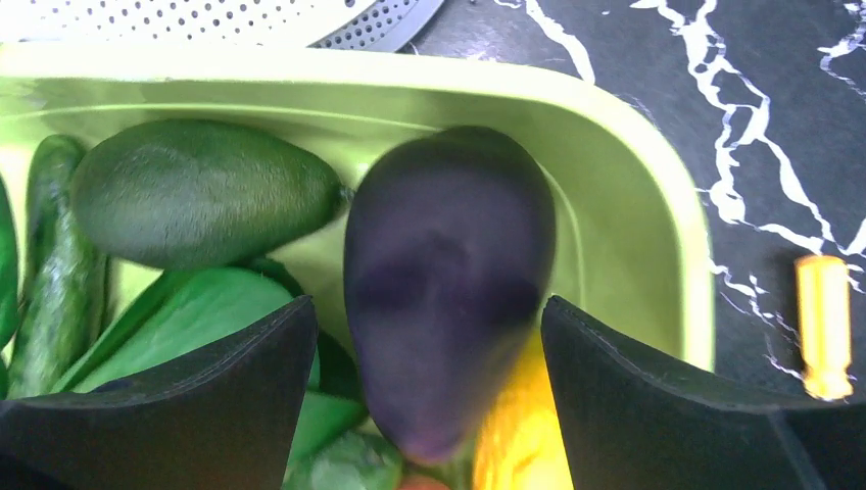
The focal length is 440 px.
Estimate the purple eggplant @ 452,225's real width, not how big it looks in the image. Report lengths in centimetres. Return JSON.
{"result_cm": 6.8}
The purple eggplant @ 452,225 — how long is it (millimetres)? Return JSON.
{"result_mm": 118}
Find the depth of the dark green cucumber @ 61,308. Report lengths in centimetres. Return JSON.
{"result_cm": 18.5}
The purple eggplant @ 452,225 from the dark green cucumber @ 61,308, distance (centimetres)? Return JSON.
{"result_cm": 17.5}
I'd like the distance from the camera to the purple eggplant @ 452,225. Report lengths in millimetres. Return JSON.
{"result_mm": 131}
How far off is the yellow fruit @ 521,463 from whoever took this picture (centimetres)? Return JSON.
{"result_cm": 17.8}
